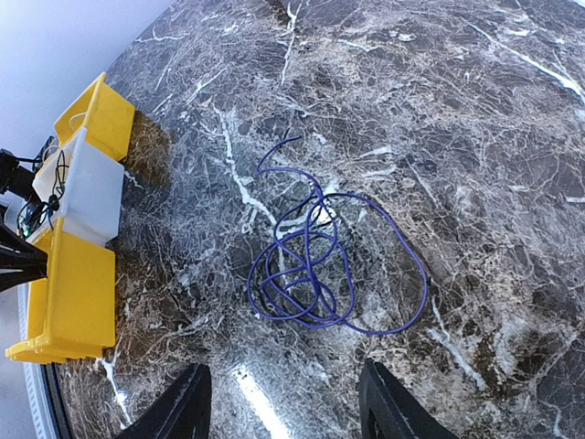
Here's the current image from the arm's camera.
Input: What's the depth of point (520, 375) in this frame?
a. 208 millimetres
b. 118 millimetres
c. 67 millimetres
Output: b.
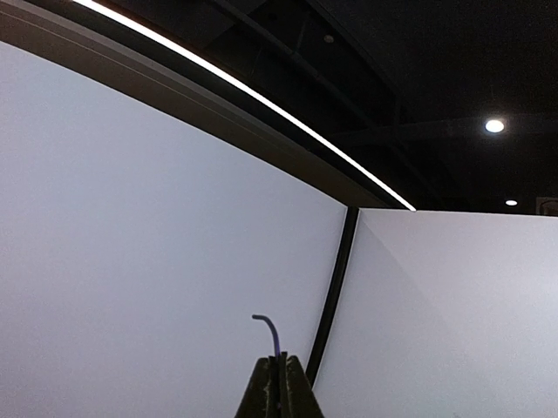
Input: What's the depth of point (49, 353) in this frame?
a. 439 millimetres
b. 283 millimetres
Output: a.
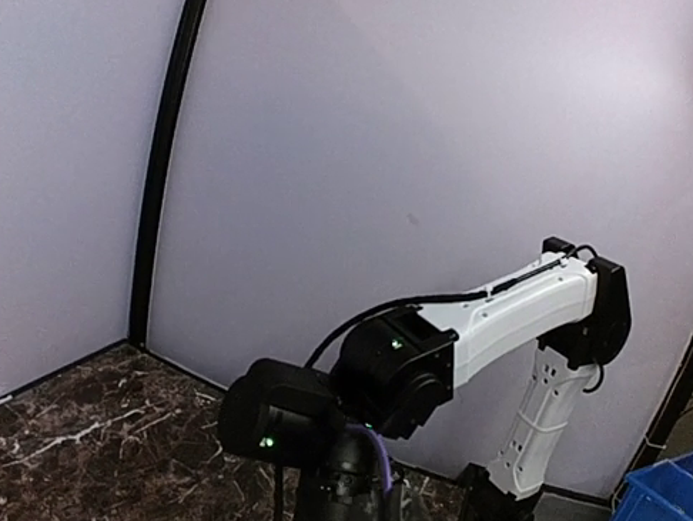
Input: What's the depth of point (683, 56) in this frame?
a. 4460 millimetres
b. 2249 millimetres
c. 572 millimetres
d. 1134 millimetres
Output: c.
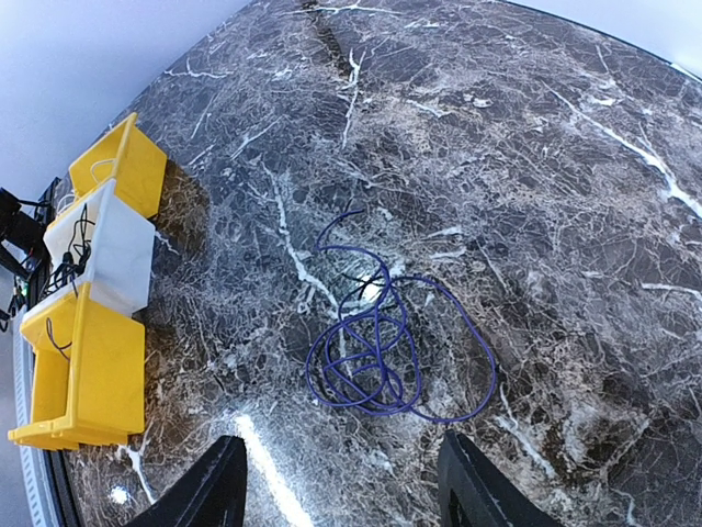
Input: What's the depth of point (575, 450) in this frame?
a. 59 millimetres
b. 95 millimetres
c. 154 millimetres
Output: c.
